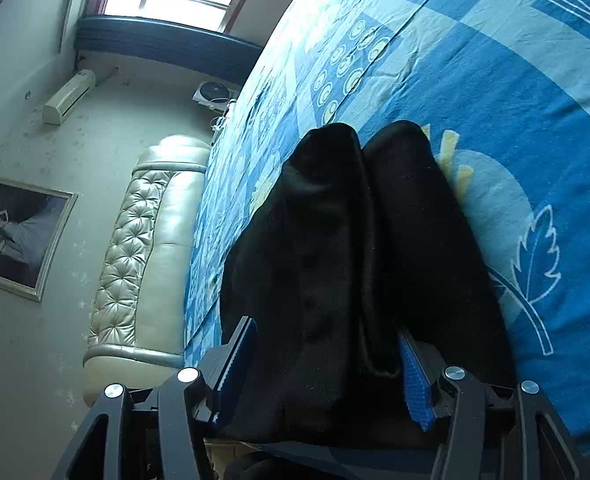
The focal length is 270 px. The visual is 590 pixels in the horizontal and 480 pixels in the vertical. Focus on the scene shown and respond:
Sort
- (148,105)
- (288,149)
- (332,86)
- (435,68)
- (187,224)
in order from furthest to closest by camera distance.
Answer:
1. (148,105)
2. (187,224)
3. (288,149)
4. (332,86)
5. (435,68)

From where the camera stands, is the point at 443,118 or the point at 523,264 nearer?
the point at 523,264

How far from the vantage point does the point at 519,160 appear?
8.6cm

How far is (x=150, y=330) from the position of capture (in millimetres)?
1118

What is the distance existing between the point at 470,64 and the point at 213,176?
143.5 cm

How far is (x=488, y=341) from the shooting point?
0.264ft

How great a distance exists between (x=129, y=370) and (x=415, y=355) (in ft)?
4.292

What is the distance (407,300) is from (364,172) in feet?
0.228

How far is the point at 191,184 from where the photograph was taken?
5.427 feet

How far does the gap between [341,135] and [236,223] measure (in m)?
0.445

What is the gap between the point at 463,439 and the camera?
0.137 ft

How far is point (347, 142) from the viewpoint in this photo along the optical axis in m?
0.144

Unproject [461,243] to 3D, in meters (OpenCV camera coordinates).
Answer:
(0.071, 0.001, 0.100)

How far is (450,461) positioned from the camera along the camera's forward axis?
3.7 centimetres

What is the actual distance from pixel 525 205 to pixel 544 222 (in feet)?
0.041

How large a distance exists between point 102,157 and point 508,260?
2.500m

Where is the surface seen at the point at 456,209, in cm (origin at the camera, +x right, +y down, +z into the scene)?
(7.3, -1.5, 10.7)

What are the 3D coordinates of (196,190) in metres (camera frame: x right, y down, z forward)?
(-0.634, -0.317, 1.643)

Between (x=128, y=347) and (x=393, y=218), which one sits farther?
(x=128, y=347)

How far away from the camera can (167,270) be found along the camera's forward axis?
4.303 ft

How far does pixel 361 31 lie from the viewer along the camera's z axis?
0.248m

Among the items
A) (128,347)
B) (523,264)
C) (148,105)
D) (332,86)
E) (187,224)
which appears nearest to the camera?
(523,264)

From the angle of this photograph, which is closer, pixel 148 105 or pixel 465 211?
pixel 465 211
